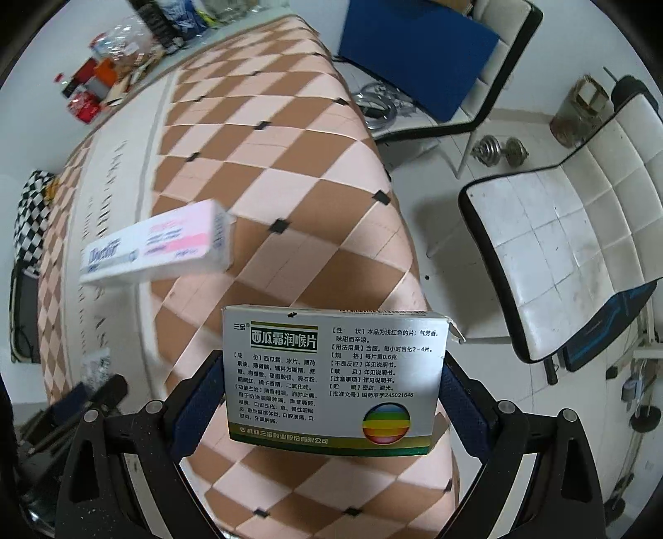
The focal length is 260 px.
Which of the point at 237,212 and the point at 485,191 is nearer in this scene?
the point at 237,212

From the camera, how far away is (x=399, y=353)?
0.100 metres

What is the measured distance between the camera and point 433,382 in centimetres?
9.8

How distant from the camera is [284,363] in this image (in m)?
0.103

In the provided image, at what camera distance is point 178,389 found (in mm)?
81

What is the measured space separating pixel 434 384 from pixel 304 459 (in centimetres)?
13.1

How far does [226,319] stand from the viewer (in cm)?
10.6

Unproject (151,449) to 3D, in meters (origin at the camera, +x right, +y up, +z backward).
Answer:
(-0.052, -0.049, -0.048)

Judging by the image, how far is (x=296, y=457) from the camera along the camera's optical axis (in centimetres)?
16.5

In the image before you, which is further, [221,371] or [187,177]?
[187,177]

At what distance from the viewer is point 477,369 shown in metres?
0.815

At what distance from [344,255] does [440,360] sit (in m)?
0.108

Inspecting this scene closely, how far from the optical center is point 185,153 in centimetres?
23.7

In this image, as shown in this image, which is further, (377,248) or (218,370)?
(377,248)

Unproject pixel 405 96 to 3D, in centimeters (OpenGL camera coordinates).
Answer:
(21.1, 51.7, -56.2)

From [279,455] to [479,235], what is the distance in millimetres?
557

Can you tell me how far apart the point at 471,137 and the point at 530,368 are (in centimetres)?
93.6

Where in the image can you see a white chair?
(559, 248)
